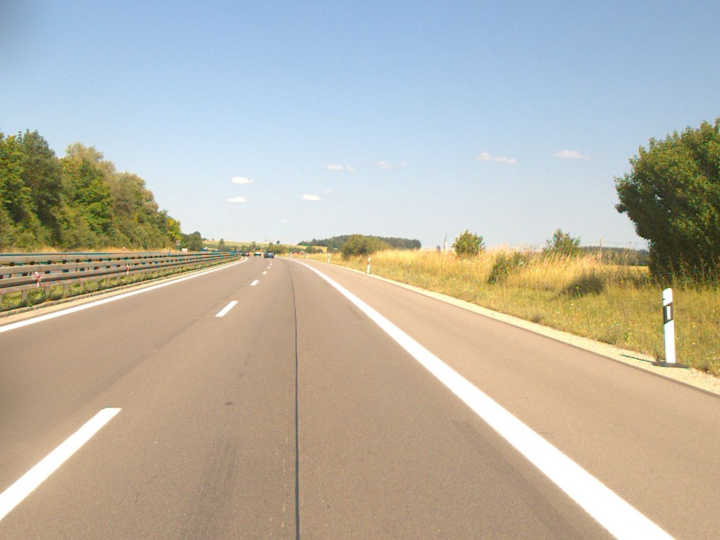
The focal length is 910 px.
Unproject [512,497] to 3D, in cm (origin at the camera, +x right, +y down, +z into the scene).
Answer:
(94, 133, 569)

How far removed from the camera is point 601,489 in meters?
6.03

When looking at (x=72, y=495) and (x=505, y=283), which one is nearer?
(x=72, y=495)

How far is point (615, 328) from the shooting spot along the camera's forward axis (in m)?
17.3

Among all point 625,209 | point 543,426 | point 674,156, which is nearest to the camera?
point 543,426

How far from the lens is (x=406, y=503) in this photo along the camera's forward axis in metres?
5.58

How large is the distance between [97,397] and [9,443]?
2303 mm

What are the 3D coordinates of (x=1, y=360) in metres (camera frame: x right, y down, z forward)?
(-4.83, 1.16, 12.02)

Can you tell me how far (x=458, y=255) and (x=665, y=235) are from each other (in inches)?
1140

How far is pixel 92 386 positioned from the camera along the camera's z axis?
988cm

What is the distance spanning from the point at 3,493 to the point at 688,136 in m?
19.9

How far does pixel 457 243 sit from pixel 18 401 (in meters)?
43.9

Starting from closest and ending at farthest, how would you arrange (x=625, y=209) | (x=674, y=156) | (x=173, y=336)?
(x=173, y=336)
(x=674, y=156)
(x=625, y=209)

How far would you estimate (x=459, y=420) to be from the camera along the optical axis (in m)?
8.31

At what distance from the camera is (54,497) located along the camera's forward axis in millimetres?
5500

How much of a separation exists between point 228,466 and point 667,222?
18.7 meters

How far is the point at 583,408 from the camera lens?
917cm

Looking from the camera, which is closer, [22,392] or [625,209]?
[22,392]

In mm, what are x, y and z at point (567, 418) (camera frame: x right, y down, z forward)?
(1924, 1313, 8602)

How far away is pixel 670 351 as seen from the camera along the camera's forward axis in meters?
14.7

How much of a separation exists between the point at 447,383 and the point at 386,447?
11.6ft

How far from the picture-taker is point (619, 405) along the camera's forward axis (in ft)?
30.6

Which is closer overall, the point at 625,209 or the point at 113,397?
the point at 113,397
